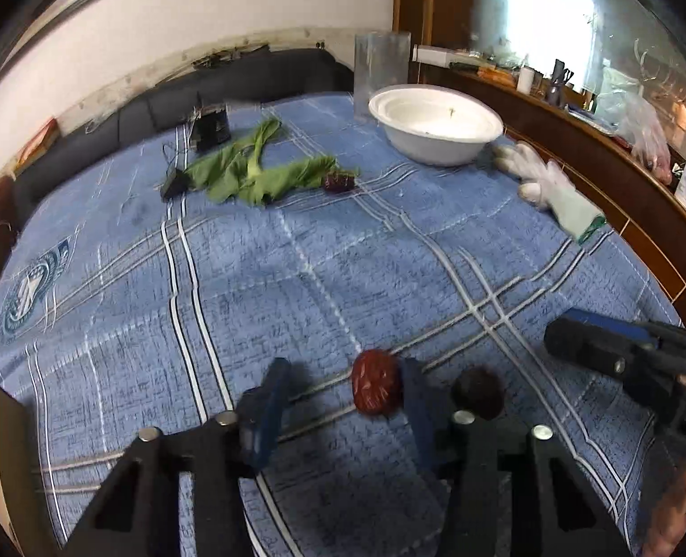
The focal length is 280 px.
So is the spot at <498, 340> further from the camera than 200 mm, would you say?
No
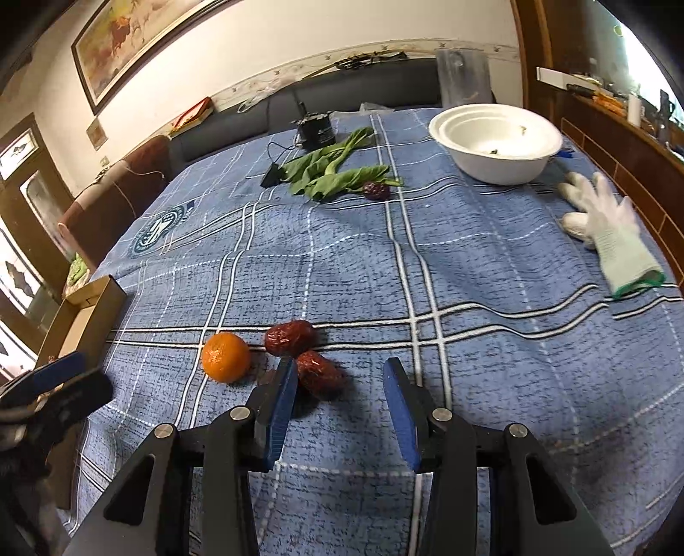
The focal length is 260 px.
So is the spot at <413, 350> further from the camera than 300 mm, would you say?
No
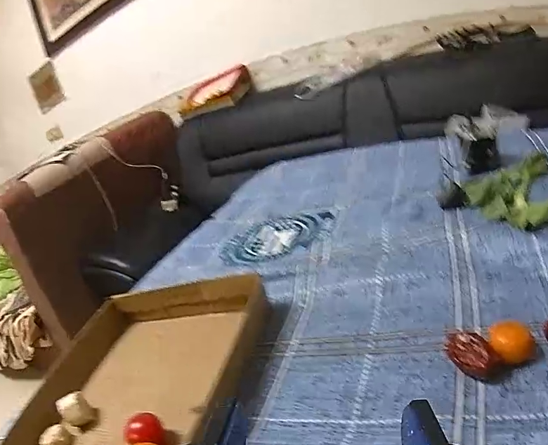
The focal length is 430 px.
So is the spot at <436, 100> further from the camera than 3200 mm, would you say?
No
